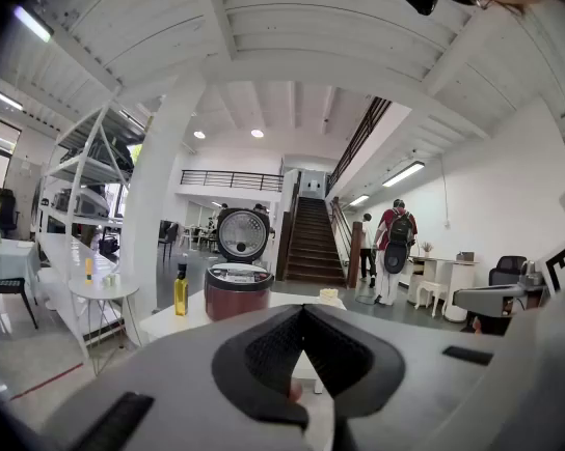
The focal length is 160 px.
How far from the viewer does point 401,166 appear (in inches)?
100.57

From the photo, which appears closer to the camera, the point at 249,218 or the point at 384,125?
the point at 249,218

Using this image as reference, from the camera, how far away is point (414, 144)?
1.85m

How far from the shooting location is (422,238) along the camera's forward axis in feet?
7.37

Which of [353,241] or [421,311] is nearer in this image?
[421,311]

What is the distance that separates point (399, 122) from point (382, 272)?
2037 millimetres

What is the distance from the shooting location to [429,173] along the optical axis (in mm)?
2123

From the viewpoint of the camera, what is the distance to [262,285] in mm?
491

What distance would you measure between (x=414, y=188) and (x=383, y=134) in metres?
1.60

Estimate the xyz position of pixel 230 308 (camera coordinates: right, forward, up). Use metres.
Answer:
(-0.164, 0.443, -0.253)

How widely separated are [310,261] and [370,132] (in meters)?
2.95

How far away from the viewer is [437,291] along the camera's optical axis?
1291 mm

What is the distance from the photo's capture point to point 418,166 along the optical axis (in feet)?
6.18

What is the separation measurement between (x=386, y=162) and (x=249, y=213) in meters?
3.05

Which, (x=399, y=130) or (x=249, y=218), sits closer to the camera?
(x=249, y=218)

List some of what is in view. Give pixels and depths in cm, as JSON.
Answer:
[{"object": "cooker", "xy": [238, 284], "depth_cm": 45.0}]

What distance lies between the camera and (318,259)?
10.929ft

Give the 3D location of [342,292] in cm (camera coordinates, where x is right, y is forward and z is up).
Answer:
(96.8, 235.3, -113.0)
